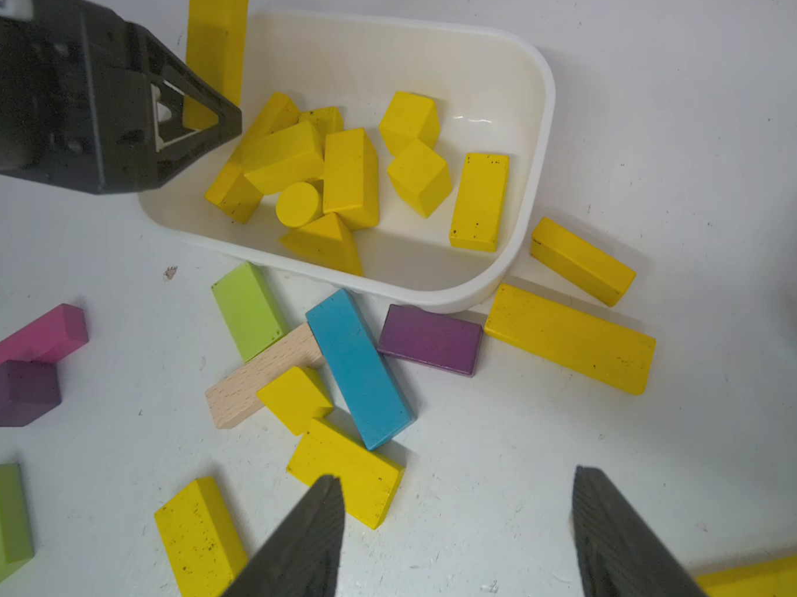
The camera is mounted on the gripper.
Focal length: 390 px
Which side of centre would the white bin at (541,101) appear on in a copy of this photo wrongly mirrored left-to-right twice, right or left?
right

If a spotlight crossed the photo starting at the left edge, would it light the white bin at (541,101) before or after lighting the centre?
after

